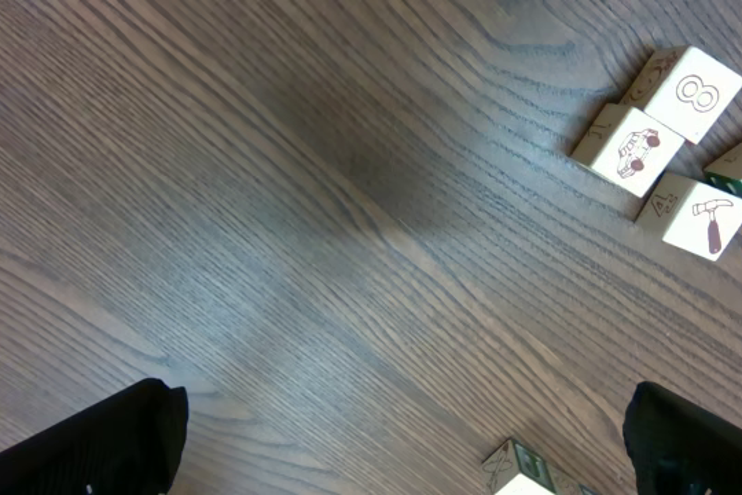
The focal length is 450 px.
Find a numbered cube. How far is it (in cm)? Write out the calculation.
Position in the image: (686, 87)
Endpoints: (645, 66), (719, 115)
Size in pixels = √((719 − 645)² + (115 − 66)²) = 89 px
True size ≈ 3.8 cm
Depth = focal length × true size / size in pixels = 450 × 3.8 / 89 = 19.2 cm
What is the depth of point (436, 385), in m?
0.278
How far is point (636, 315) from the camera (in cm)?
25.7
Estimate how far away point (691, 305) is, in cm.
25.3
